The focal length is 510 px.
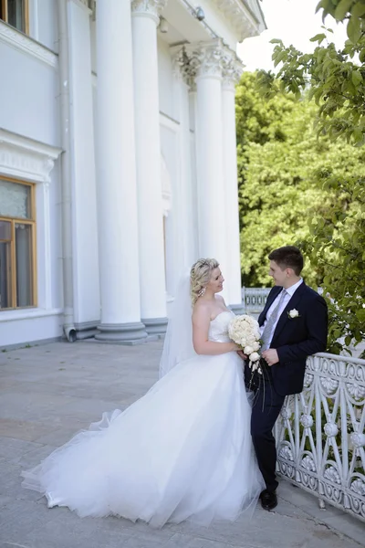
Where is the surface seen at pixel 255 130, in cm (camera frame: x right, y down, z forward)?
(424, -840, 2953)

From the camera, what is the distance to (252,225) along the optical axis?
28.0 m

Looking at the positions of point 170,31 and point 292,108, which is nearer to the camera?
point 170,31

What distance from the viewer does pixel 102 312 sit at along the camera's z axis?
11750mm

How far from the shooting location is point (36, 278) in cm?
1193

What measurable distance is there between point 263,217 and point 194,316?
24.4 m

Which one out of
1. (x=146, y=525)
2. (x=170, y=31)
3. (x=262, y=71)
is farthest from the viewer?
(x=170, y=31)

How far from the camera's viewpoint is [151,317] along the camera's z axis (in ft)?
41.6

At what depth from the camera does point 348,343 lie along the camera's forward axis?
395cm

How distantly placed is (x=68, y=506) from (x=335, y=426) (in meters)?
1.89

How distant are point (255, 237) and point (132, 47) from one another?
1608 centimetres

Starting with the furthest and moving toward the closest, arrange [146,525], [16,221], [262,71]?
[16,221] → [262,71] → [146,525]

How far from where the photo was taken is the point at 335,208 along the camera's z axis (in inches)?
166

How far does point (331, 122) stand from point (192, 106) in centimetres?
1725

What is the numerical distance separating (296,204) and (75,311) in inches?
704

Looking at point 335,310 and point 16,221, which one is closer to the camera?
point 335,310

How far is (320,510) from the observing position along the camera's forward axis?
11.3 ft

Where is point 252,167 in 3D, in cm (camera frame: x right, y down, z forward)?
(389, -592, 2811)

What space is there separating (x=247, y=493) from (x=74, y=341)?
29.7ft

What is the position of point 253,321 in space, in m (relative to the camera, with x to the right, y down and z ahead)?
(0.51, 0.34, 3.67)

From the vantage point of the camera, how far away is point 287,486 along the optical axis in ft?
12.6

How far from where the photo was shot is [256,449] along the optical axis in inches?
140

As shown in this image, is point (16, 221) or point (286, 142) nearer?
point (16, 221)
